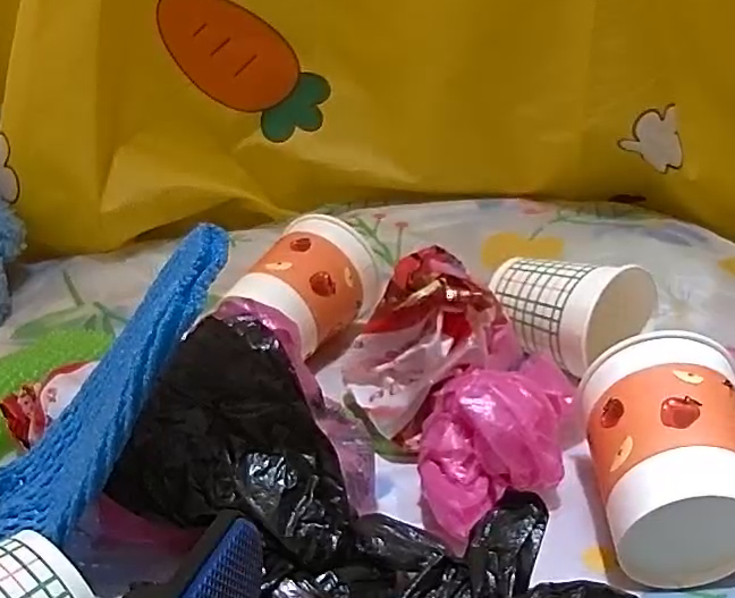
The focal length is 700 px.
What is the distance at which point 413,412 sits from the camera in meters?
0.295

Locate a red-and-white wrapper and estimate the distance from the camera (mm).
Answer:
(422, 320), 308 mm

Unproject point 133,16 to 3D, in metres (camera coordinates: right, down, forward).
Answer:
(-0.185, -0.211, 0.473)

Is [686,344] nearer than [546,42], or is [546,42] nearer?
[686,344]

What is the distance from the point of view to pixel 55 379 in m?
0.282

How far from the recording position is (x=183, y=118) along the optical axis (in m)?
0.541

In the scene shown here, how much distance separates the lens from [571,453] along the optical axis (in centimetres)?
29.5

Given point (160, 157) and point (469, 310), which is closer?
point (469, 310)

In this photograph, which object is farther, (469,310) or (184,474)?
(469,310)

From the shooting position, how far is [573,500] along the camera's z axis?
266 mm

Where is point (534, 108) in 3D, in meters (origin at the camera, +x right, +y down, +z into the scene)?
(0.125, -0.149, 0.510)

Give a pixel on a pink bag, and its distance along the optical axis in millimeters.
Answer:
[489,434], 243 millimeters

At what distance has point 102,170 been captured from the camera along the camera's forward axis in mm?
474

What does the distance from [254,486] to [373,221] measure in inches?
13.87

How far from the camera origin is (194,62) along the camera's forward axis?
1.738ft

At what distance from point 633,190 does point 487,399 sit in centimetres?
37.8

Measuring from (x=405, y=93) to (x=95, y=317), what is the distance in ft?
0.946

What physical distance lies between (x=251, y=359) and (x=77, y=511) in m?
0.079

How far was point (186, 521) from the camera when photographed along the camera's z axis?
0.229 m
